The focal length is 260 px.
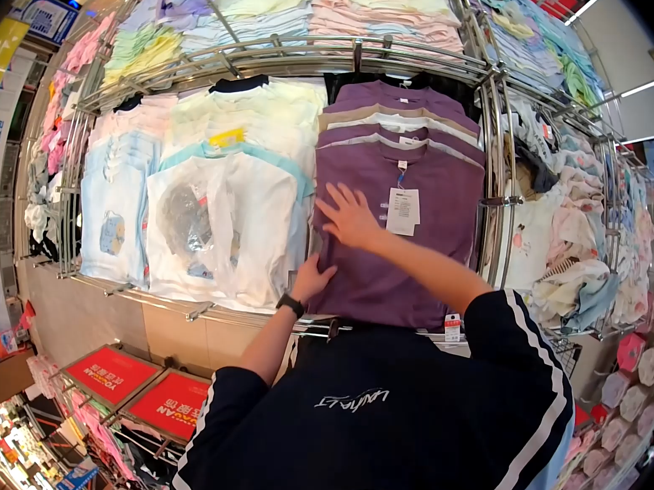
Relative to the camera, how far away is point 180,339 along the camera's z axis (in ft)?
5.221

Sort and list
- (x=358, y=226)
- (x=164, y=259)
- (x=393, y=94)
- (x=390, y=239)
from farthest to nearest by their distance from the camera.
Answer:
(x=164, y=259) → (x=393, y=94) → (x=358, y=226) → (x=390, y=239)

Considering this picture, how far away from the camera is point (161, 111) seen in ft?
2.186

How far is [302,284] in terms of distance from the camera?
1.874 ft

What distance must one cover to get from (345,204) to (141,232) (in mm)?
658

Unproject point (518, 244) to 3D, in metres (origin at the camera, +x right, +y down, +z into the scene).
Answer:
(0.584, -0.007, 0.629)

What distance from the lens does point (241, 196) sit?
646 mm

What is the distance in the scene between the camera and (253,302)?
26.11 inches

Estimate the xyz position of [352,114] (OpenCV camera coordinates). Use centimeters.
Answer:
(6.9, -34.5, 61.8)

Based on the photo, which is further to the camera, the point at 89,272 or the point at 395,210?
the point at 89,272

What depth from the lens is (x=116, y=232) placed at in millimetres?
726

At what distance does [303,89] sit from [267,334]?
0.657 meters

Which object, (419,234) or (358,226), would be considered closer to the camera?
(358,226)

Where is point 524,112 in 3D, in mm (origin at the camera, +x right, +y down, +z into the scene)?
(577, -387, 511)

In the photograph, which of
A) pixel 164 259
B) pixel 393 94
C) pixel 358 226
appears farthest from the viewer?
pixel 164 259

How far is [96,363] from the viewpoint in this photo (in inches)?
47.82

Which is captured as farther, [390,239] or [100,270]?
[100,270]

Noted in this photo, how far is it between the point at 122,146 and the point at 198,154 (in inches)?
15.61

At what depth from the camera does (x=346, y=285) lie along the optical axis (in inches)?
26.25

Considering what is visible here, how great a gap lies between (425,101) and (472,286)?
1.754 feet

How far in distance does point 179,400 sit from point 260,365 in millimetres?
1292

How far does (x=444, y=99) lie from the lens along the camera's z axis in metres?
0.590

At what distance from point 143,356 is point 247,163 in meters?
2.028
